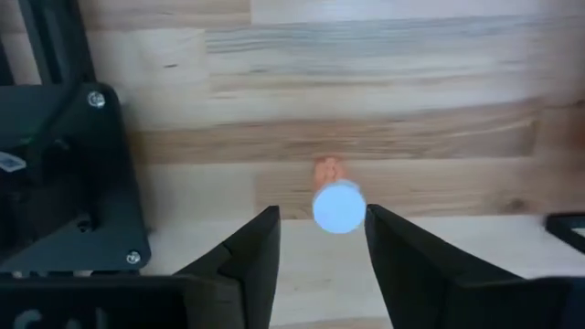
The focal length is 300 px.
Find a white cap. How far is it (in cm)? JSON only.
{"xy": [338, 201], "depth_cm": 14.8}
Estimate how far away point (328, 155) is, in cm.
20.5
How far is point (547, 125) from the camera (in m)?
0.193
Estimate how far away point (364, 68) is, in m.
0.187
